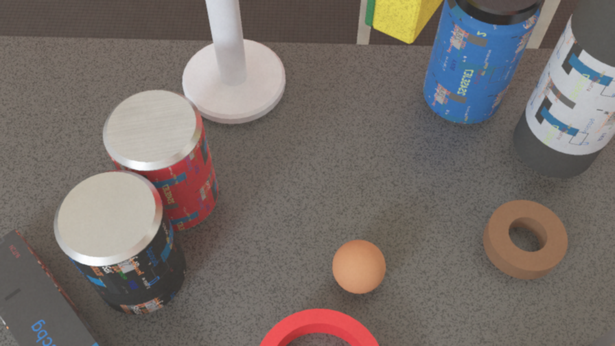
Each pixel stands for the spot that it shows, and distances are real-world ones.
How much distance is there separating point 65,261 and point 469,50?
1.249ft

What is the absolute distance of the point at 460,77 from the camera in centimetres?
54.4

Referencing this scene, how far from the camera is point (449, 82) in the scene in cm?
55.7

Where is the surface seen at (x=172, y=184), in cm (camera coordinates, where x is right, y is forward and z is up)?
(-10.2, 47.3, -0.9)

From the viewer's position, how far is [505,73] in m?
0.538

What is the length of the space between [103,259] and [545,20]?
3.853ft

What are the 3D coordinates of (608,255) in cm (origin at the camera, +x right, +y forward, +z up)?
(25.6, 53.2, -7.0)

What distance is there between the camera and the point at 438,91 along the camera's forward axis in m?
0.577

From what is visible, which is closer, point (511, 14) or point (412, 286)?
point (511, 14)

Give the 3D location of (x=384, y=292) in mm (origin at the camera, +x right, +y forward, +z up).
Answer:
(64, 514, -99)

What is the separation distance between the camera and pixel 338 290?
1.690ft

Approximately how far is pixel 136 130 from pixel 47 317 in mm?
153

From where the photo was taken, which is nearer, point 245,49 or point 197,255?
point 197,255

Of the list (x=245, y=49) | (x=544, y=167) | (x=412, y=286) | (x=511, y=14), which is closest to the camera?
(x=511, y=14)

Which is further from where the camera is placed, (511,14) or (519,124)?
(519,124)

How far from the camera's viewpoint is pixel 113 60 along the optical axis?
64.1cm

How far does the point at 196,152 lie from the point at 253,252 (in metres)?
0.111

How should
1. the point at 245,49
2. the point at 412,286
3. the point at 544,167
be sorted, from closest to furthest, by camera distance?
the point at 412,286
the point at 544,167
the point at 245,49

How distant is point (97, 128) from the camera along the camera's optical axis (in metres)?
0.597

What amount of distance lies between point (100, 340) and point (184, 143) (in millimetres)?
173

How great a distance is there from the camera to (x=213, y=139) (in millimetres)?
591

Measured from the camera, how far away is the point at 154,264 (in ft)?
1.457

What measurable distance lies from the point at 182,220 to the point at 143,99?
0.352 feet
